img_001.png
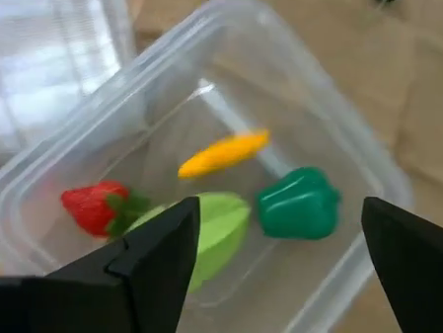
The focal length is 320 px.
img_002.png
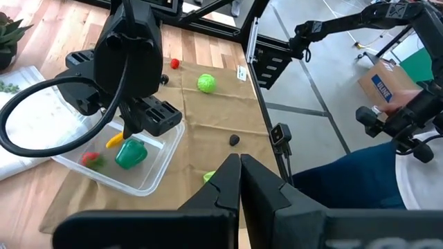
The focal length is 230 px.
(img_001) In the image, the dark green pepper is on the right.
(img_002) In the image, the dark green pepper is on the left.
